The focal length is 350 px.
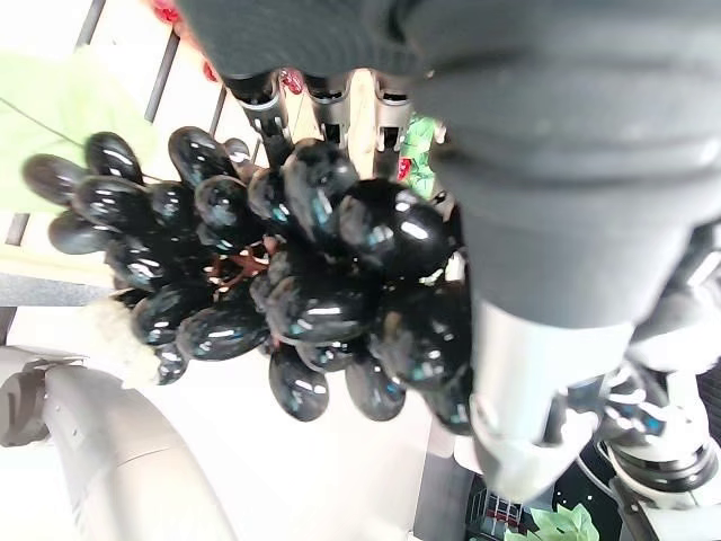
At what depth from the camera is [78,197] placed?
0.380 feet

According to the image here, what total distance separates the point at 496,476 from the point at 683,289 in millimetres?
145

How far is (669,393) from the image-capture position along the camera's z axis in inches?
7.78

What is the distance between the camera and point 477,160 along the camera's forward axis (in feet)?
0.179

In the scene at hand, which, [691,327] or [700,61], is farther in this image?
[691,327]

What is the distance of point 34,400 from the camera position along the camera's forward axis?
34.2 centimetres

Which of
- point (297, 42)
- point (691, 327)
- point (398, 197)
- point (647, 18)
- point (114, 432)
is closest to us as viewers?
point (647, 18)

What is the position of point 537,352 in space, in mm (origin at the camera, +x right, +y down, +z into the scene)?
(31, 11, 64)

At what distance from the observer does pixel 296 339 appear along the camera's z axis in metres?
0.098

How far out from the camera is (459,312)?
87 millimetres

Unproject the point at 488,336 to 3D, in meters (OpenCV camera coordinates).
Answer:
(0.024, 0.009, 0.070)

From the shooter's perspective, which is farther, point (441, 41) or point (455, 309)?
point (455, 309)

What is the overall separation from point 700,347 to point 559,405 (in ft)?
0.578

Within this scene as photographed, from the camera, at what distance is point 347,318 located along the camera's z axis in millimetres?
97

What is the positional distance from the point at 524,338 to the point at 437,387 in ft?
0.100

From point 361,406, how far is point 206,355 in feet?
0.169

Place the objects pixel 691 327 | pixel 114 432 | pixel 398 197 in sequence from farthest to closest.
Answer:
1. pixel 114 432
2. pixel 691 327
3. pixel 398 197

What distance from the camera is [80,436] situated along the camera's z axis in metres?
0.280

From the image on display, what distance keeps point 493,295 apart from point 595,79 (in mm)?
35

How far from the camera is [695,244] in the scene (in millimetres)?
143

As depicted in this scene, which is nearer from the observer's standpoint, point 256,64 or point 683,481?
point 256,64

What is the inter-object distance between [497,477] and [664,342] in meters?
0.153

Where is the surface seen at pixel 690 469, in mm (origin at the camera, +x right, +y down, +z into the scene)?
(189, 105, 205)
